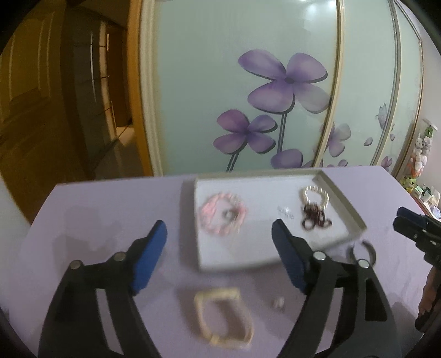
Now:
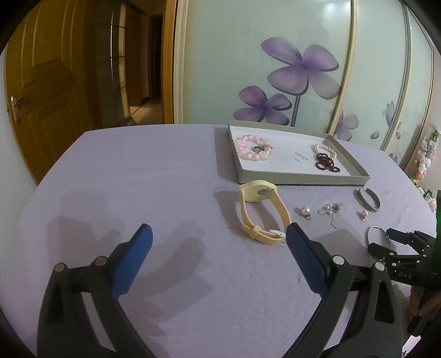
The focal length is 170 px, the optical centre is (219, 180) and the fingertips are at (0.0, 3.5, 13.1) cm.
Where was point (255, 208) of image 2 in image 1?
[218, 308]
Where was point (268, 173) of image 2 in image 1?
[236, 261]
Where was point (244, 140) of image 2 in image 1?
[212, 205]
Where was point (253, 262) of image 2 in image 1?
out of view
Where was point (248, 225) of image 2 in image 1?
[206, 335]
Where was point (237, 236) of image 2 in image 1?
[197, 341]
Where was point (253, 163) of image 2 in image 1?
[220, 241]
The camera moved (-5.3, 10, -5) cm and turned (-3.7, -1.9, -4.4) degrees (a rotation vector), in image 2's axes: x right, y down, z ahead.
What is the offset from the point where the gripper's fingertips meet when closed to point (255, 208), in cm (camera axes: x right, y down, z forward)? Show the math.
In image 1: (218, 308)
Lens distortion: too large to triangulate
Depth ≈ 21.4 cm
Right of the camera ≈ 4.6 cm
Down from the camera ≈ 3.7 cm
Offset = (right, down, depth) - fingertips = (4.6, 3.7, 21.4) - (0.0, 3.5, 13.1) = (4.6, 0.2, 8.3) cm
Is that point where the fingertips would close? no
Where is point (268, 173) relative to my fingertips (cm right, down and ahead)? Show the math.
In image 1: (236, 261)
Lens distortion: too large to triangulate
Depth ≈ 23.2 cm
Right of the camera = (x - centre x) × depth / focal length = (268 - 219) × 23.2 / 170 = 6.7 cm
Down from the camera = (y - centre y) × depth / focal length = (173 - 180) × 23.2 / 170 = -1.0 cm
Offset = (right, down, depth) - fingertips = (6.7, -1.0, 23.2) - (0.0, 3.5, 13.1) = (6.7, -4.5, 10.1) cm
Is that point where the fingertips would close? no
